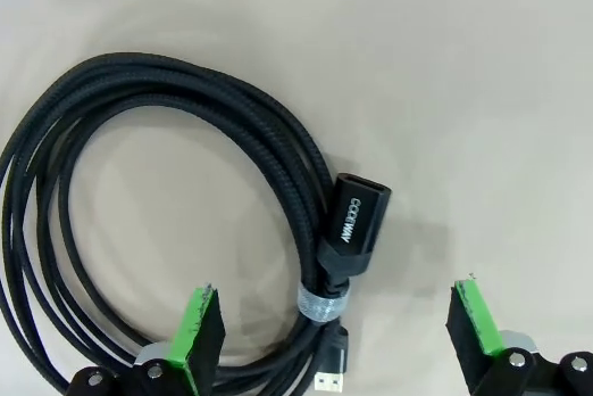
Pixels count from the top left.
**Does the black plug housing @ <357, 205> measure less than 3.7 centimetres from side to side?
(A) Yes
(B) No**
A

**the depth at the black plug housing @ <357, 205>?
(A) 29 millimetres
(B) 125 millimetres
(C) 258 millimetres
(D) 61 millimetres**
B

